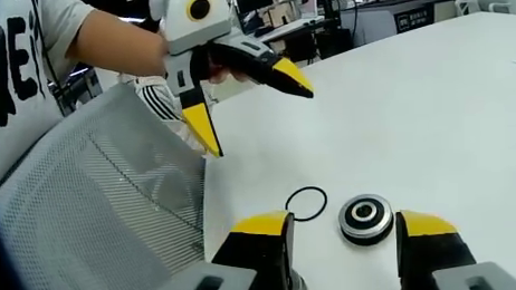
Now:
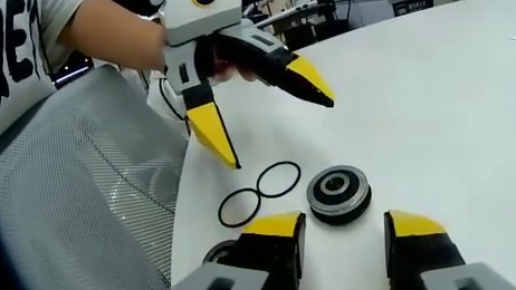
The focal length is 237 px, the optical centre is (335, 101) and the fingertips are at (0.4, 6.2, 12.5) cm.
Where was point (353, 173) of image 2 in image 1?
[379, 201]
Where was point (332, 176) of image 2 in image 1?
[361, 204]
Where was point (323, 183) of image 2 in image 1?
[353, 210]
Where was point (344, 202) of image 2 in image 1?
[372, 227]
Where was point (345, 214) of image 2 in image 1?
[372, 237]
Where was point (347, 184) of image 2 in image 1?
[375, 212]
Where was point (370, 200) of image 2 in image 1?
[392, 223]
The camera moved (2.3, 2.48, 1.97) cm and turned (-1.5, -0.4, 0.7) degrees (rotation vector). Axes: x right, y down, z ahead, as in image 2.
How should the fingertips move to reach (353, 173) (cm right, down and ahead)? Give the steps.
Match in image 1: (379, 201)
Lens distortion: too large to triangulate
Estimated depth ≈ 15.4 cm
Right of the camera = (x − centre x) × depth / focal length = (353 − 335) × 15.4 / 237 = 1.2 cm
Down from the camera = (y − centre y) × depth / focal length = (173 − 101) × 15.4 / 237 = 4.7 cm
From the fingertips = (right, down, depth) − fingertips = (1.2, 4.7, 15.4) − (0.4, 6.2, 12.5) = (0.8, -1.5, 2.9) cm
Between the fingers? no
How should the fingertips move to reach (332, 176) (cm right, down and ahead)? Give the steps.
Match in image 1: (361, 204)
Lens distortion: small
Without the rotation = (361, 204) rotated by (1.5, 0.4, -0.7) degrees = (364, 196)
Parallax in x = 364 − 332 = 32 px
Pixels from centre = 364 − 335 = 29 px
Depth = (focal length × move right − pixels from centre × move ahead) / parallax = (237 × 2.3 − 29 × 1.97) / 32 = (545.1 − 57.13) / 32 = 487.97 / 32 = 15.2 cm
Right of the camera ≈ -0.2 cm
Down from the camera ≈ 5.0 cm
From the fingertips = (right, down, depth) − fingertips = (-0.2, 5.0, 15.2) − (0.4, 6.2, 12.5) = (-0.6, -1.2, 2.7) cm
Between the fingers? no
